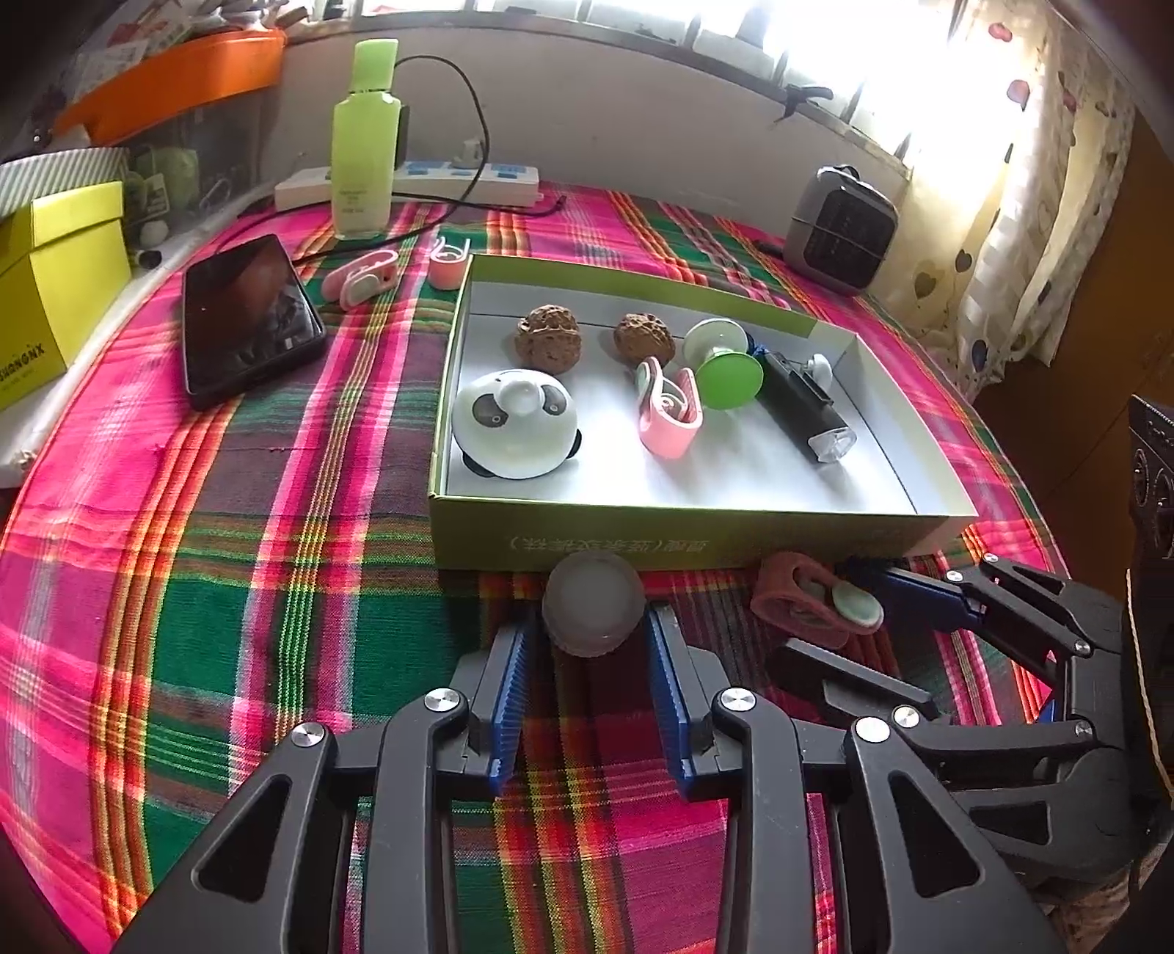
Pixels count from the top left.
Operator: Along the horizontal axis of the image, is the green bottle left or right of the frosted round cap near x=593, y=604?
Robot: Left.
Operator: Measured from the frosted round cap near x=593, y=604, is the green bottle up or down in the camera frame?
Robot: Up.
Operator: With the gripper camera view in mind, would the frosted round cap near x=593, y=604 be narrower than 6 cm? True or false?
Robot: True.
